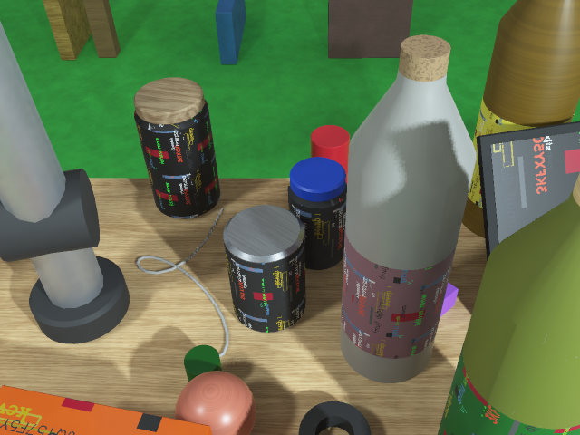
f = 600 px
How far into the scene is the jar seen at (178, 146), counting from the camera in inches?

25.2 inches

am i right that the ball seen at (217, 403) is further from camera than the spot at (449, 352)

no

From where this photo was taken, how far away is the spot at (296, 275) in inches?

21.7 inches

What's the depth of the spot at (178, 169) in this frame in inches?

26.0 inches

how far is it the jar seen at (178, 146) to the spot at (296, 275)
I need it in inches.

7.9 inches

